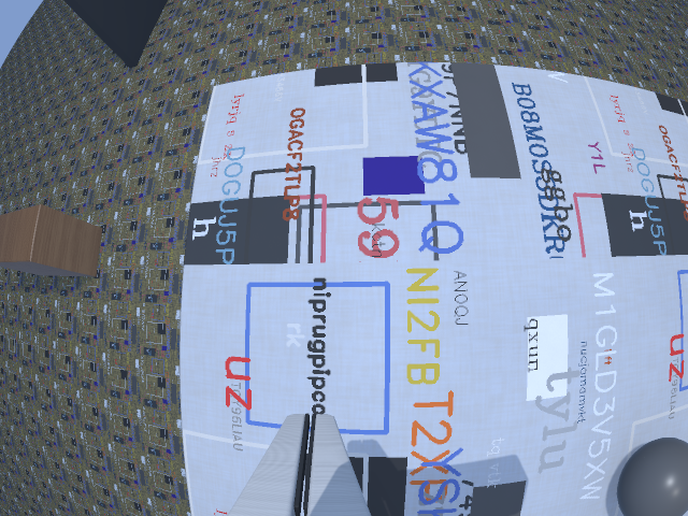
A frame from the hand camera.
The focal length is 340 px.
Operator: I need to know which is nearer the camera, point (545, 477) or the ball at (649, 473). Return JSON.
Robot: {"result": "ball at (649, 473)"}
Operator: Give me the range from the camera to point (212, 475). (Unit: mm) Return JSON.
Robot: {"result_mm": 169}
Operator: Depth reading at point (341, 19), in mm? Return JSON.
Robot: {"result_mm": 1242}
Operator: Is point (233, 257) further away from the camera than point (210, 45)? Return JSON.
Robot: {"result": false}
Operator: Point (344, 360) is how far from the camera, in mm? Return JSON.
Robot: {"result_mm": 173}
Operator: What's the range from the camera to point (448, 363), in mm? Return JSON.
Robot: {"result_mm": 165}
